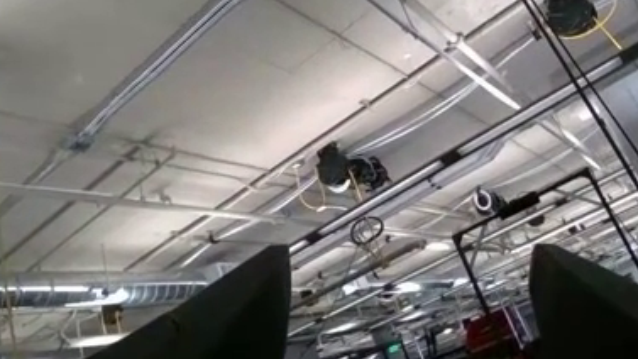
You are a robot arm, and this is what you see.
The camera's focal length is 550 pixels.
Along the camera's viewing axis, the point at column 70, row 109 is 3.06 meters out.
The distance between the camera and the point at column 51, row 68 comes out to 2.72 meters.
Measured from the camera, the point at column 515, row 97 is 3.76 meters away.
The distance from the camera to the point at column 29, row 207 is 3.97 meters.
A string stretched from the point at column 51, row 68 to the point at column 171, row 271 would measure 3.37 meters.
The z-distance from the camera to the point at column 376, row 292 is 5.45 meters.
